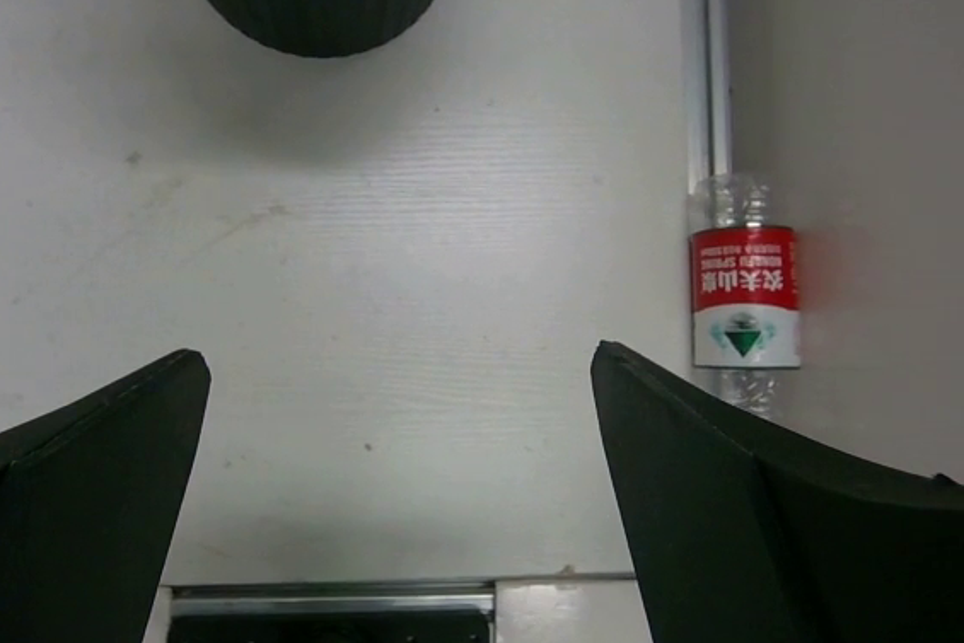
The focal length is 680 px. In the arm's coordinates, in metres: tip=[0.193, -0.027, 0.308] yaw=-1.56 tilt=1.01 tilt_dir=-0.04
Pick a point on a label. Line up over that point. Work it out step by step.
Label: pixel (743, 265)
Where the gripper would land: (375, 362)
Gap right in the image ≈ 0.229 m
Gap up in the image ≈ 0.059 m
Image right, in the arm's axes = (cos(yaw), sin(yaw)) = (cos(-1.56), sin(-1.56)) = (0.011, -1.000)
Image up, in the arm's axes = (-sin(yaw), cos(yaw)) = (1.000, 0.011)
Move = gap right * image right + gap up * image up = 0.229 * (0.011, -1.000) + 0.059 * (1.000, 0.011) = (0.062, -0.228) m
Goal = tip + move = (0.193, -0.027) + (0.062, -0.228) = (0.255, -0.255) m
Length of the move = sqrt(0.062^2 + (-0.228)^2) = 0.236 m
Lined up to begin with (within 0.02 m)? 0.236 >= 0.02, so no
